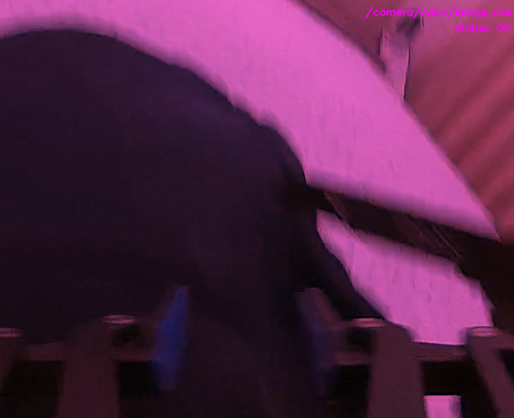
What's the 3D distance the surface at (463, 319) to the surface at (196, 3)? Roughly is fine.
0.7 m.

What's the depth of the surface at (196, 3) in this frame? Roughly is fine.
0.9 m.

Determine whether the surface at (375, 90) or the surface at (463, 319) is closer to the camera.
The surface at (463, 319).

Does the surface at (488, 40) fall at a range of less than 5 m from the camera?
Yes.

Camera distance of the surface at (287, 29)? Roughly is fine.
1.3 m.

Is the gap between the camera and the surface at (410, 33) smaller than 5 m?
Yes.

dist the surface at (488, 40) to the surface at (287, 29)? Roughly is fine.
1.5 m.

